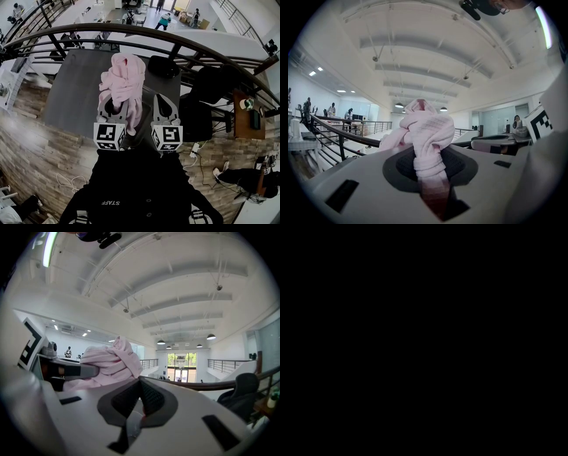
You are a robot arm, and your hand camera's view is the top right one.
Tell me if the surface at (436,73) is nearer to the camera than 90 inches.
no

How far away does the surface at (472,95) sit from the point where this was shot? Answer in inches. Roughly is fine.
150 inches

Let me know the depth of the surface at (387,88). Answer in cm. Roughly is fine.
437 centimetres

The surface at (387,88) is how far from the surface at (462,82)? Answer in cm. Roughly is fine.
518 centimetres

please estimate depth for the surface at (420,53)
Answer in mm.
2040 millimetres

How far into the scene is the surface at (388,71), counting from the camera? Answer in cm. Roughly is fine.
291 centimetres

